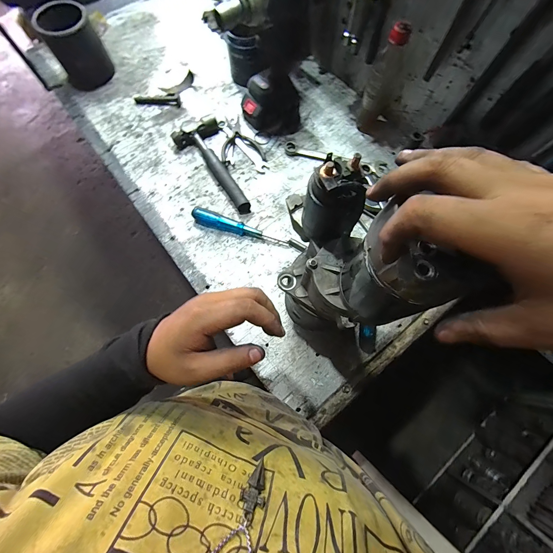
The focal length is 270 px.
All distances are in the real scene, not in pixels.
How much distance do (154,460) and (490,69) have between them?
65.5 cm

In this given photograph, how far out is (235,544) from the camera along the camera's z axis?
0.165 m

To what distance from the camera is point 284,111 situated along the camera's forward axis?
622 mm

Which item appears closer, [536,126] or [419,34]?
[536,126]

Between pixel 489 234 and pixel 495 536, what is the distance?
1.086 metres

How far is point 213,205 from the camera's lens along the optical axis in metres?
0.558

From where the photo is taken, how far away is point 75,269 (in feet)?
4.791

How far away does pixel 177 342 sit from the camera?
209mm

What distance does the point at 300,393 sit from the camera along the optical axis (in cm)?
44.7

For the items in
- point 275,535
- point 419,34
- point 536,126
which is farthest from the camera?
point 419,34

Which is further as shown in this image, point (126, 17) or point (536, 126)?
point (126, 17)

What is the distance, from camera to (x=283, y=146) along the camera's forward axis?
0.602 metres

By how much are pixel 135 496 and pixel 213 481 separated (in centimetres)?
5.0

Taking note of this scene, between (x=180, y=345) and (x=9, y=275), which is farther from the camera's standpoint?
(x=9, y=275)

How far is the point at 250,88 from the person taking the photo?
0.571 meters

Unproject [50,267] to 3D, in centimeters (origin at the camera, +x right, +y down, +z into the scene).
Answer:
(-119.8, -5.0, 142.0)

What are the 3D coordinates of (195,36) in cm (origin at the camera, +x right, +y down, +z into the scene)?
(-21.5, -63.8, 71.2)

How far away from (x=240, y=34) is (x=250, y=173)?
31.0 cm

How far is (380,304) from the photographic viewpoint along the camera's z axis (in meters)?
0.280

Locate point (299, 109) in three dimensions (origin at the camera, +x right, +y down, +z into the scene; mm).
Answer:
(54, -392, 630)

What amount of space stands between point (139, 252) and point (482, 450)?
1.841 meters

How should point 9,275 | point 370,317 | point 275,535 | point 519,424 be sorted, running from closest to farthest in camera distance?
1. point 275,535
2. point 370,317
3. point 519,424
4. point 9,275

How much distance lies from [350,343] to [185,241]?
1.202 ft
